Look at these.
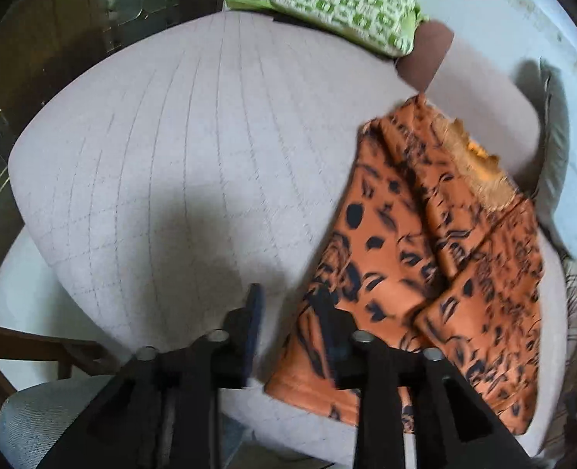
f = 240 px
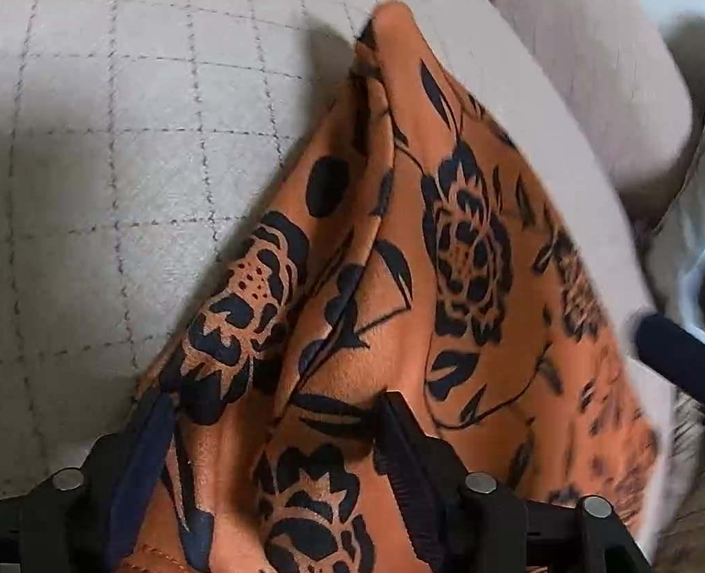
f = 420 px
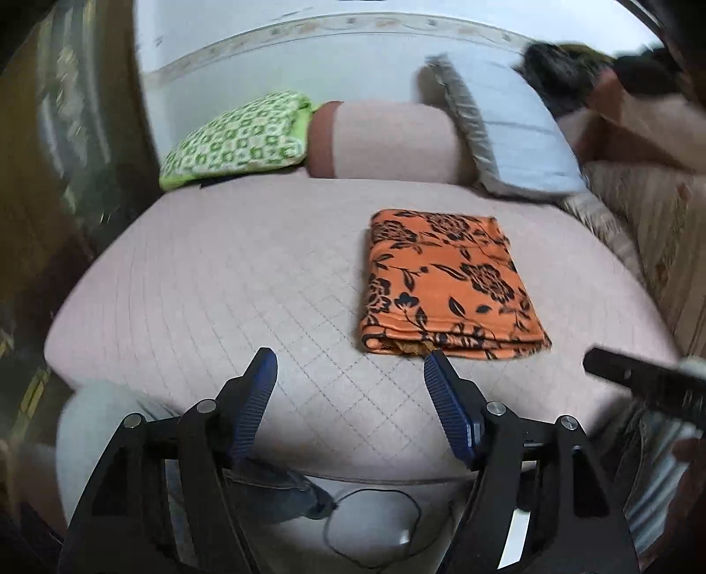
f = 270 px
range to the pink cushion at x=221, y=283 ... 16 inches
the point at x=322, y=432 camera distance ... 9 inches
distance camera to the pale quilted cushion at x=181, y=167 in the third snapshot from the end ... 8 inches
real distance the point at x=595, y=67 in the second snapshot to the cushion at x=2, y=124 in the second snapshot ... 26 inches
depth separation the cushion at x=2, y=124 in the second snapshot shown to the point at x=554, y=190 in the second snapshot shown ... 11 inches
